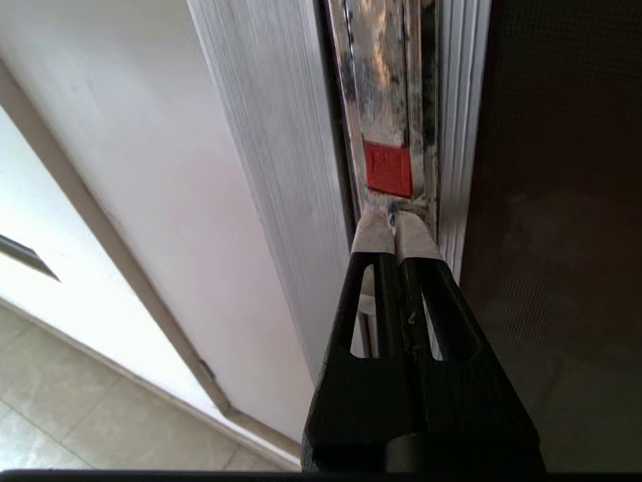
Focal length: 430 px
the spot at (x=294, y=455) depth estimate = 1.20 m.
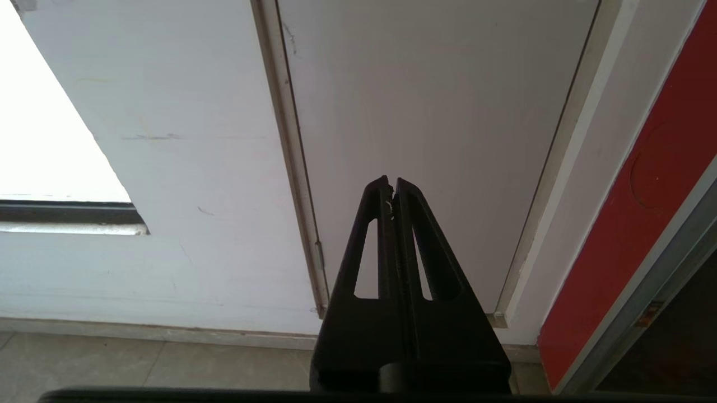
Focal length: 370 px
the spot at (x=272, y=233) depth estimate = 0.90 m.
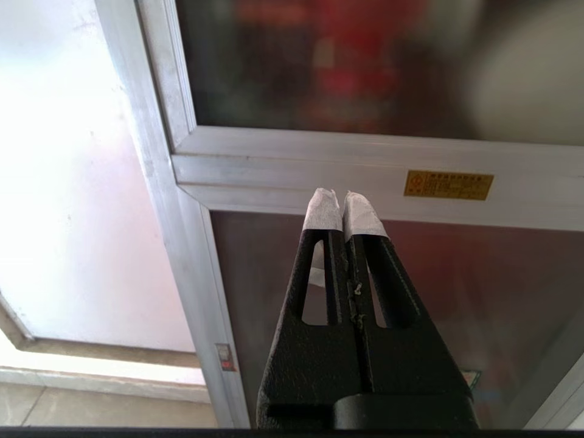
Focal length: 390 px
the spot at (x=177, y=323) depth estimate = 1.02 m.
